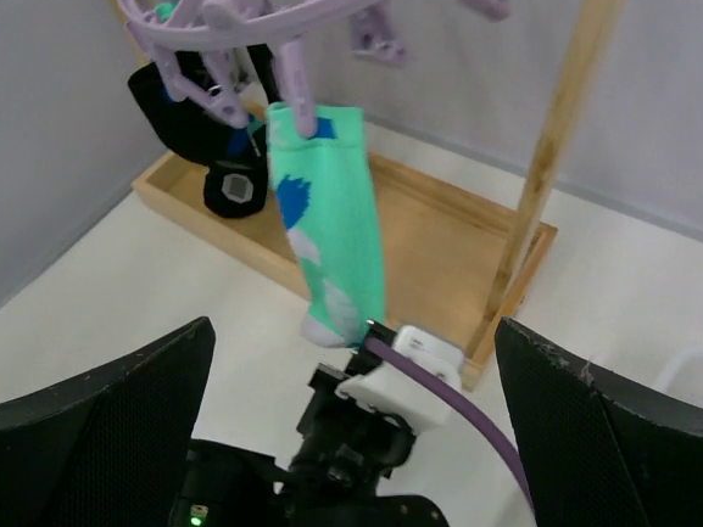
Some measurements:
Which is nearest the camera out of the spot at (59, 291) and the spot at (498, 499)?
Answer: the spot at (498, 499)
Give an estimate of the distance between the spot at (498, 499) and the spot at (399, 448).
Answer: 259 mm
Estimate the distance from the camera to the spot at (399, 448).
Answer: 302 mm
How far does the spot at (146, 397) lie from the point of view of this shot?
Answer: 101 mm
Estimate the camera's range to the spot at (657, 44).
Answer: 518 mm
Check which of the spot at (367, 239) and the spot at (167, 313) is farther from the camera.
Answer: the spot at (167, 313)
